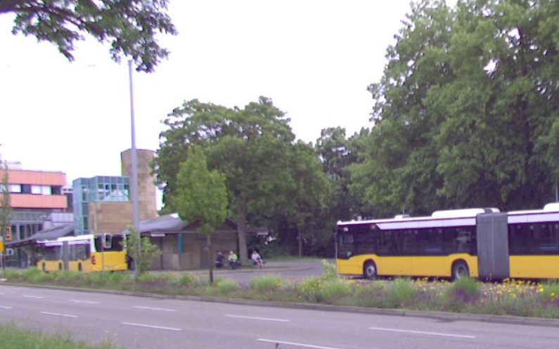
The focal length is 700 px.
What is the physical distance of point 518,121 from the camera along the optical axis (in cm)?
3250

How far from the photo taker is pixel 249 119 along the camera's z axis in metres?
52.2

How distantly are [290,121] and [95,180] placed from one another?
2765 cm

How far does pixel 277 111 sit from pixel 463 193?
82.2 ft

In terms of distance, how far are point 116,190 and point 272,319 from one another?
57162mm

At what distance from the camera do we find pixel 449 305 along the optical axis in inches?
689

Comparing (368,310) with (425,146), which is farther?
(425,146)

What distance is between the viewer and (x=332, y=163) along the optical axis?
76355mm

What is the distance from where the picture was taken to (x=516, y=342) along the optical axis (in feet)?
38.7

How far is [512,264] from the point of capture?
2635cm

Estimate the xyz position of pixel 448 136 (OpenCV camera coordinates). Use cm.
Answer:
(776, -177, 3192)

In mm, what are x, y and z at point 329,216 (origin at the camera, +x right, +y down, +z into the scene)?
(5411, 4375, 76475)

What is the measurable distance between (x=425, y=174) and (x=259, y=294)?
14.4m

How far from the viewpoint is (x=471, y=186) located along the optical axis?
109 ft

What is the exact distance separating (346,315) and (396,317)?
1.75 m

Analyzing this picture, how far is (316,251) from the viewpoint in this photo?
258ft

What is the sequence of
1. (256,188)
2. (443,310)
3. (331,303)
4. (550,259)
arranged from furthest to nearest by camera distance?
(256,188) → (550,259) → (331,303) → (443,310)

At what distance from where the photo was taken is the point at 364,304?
20.0 metres

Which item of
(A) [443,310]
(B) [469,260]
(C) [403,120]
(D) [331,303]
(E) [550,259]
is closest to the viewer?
(A) [443,310]

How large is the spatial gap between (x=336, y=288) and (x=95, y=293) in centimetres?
1750

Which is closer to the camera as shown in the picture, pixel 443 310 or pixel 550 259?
pixel 443 310

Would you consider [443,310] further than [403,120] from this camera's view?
No

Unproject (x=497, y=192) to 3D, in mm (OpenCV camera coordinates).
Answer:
(10567, 780, 33123)
